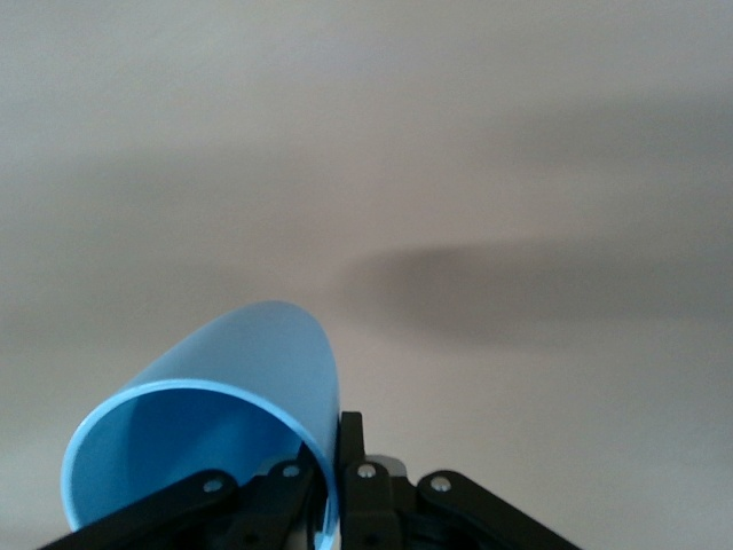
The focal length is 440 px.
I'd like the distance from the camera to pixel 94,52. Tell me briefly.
Roughly 26.8 cm from the viewpoint.
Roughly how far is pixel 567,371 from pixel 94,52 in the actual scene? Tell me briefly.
My estimate is 37.6 cm.
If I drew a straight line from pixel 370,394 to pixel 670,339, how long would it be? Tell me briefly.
About 21.7 cm.
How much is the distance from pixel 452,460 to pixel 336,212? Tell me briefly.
Approximately 23.4 cm.
